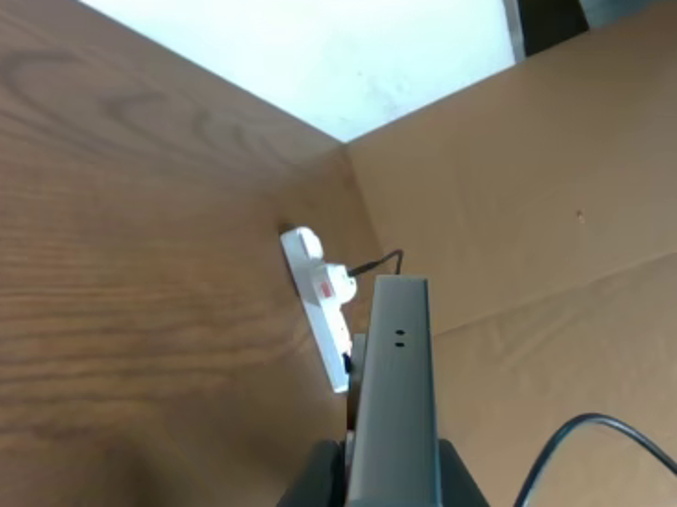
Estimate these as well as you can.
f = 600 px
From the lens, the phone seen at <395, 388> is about 0.091 meters away.
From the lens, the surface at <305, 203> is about 0.875 meters away.
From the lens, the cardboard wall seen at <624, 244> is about 0.972 meters away.
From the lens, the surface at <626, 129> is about 0.969 meters away.
